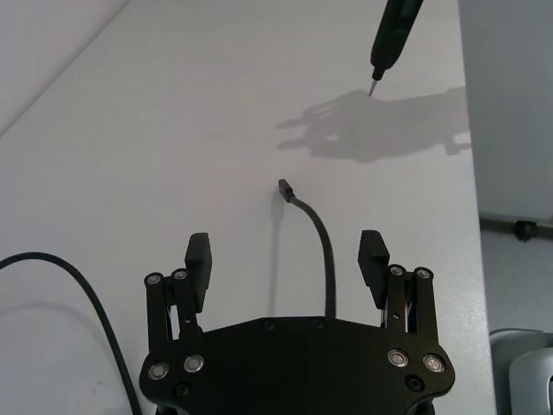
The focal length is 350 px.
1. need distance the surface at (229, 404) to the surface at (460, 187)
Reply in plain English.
In the real scene, the surface at (229, 404) and the surface at (460, 187) are separated by 23.7 cm, point to point.
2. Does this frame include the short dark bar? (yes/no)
Yes
